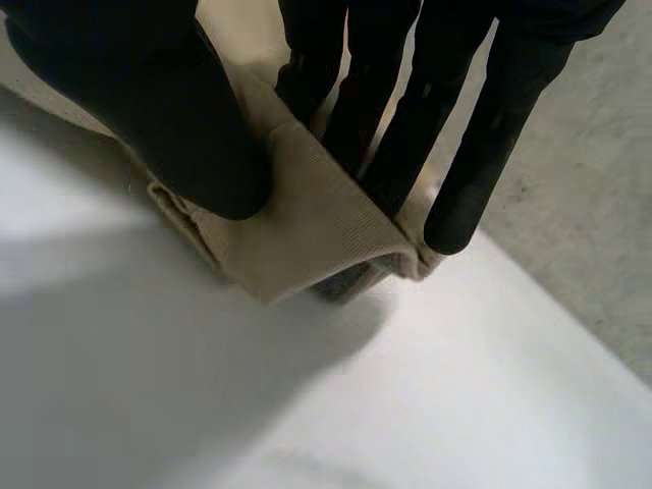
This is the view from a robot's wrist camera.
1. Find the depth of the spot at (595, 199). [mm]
Approximately 494 millimeters
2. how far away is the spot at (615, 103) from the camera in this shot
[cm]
Approximately 47.1 centimeters
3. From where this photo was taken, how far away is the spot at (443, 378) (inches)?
Approximately 7.1 inches
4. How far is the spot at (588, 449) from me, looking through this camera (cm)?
Approximately 22.5 centimeters
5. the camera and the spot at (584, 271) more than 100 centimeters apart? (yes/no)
No
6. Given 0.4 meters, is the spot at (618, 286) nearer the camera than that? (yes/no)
No
